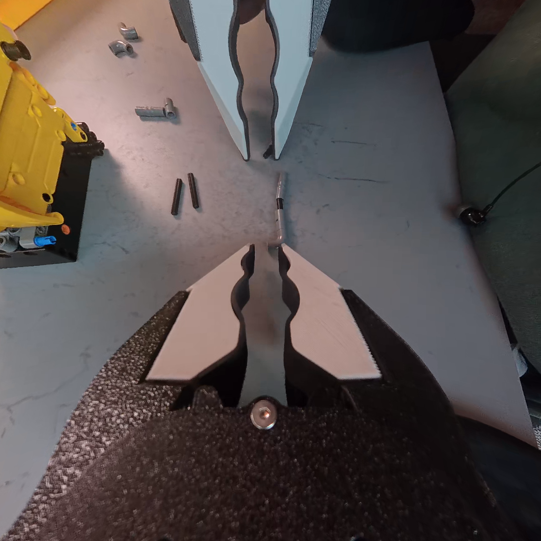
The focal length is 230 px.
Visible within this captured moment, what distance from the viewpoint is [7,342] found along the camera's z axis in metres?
0.15

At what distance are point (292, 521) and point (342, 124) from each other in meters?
0.24

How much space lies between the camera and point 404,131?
7.82 inches

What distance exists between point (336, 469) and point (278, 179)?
0.18m

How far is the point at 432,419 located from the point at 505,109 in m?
0.22

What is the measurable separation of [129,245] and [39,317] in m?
0.07

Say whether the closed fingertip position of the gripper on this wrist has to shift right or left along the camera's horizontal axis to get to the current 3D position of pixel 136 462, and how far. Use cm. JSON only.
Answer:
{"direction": "left", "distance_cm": 2.6}

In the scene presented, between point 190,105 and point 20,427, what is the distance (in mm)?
264

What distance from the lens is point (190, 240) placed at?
0.556ft

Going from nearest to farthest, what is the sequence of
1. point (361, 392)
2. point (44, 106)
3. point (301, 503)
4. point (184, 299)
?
point (301, 503) → point (361, 392) → point (184, 299) → point (44, 106)

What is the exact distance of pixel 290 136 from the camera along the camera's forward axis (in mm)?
197

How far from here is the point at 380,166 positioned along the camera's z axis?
0.19 meters

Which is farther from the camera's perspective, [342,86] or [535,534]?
[342,86]

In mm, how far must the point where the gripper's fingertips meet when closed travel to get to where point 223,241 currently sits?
40

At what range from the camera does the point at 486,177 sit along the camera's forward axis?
161 mm

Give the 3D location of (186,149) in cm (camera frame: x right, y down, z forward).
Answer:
(-7.1, -10.2, 19.2)

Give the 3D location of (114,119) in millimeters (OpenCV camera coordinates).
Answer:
(-138, -134, 201)

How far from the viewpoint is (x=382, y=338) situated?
7.5 cm

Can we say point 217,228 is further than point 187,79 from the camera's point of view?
No

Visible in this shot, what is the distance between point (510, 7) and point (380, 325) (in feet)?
8.37

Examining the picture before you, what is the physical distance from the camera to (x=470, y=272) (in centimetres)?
16.3

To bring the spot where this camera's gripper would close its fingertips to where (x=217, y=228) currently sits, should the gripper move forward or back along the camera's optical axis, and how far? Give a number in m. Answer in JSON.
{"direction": "forward", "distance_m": 0.020}

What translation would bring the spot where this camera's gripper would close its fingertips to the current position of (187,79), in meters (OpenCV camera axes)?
(-0.078, -0.166, 0.062)

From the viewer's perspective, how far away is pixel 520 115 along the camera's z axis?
5.81 inches

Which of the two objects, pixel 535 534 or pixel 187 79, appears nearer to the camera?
pixel 535 534

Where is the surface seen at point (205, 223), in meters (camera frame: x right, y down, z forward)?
(-0.050, -0.036, 0.174)

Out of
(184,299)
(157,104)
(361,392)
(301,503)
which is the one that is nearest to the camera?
(301,503)
